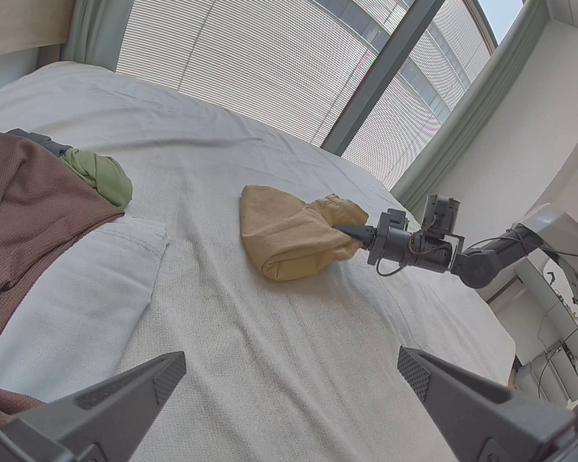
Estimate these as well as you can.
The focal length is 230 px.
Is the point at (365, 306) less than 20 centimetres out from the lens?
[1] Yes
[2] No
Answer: [2]
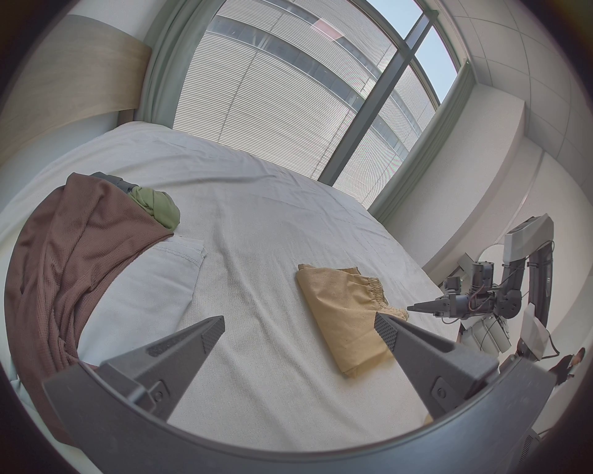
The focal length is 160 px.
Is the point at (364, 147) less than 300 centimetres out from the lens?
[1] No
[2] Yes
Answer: [2]
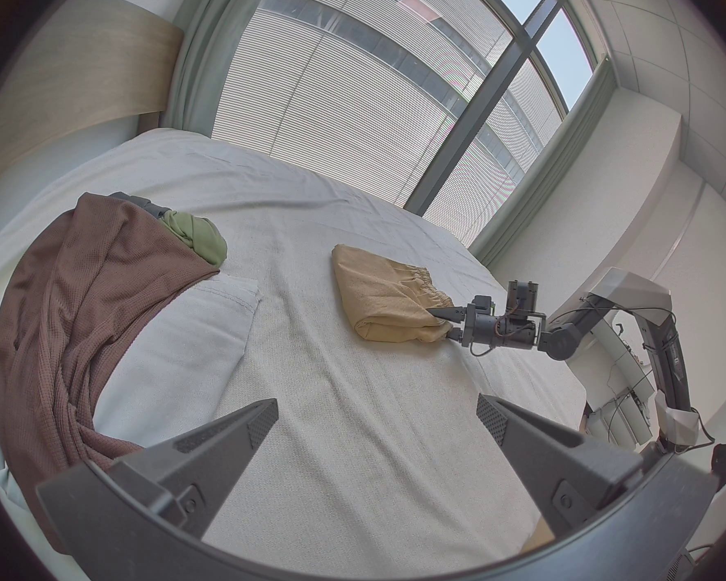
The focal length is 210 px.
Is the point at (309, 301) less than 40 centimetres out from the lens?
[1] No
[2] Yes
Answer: [2]
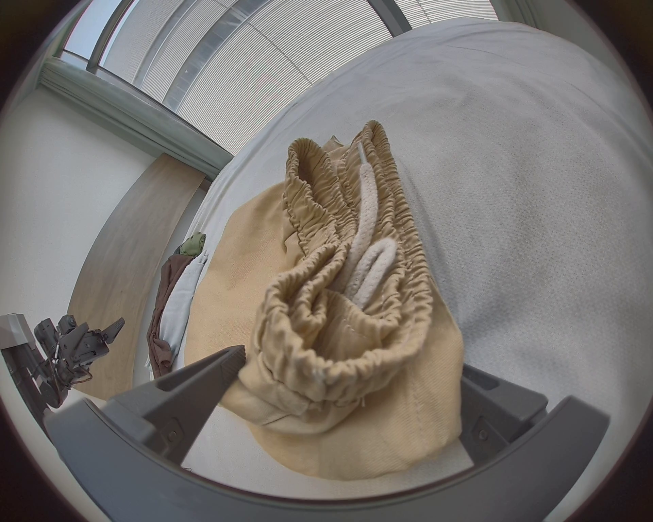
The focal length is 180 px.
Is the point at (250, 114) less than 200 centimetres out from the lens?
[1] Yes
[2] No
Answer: [1]
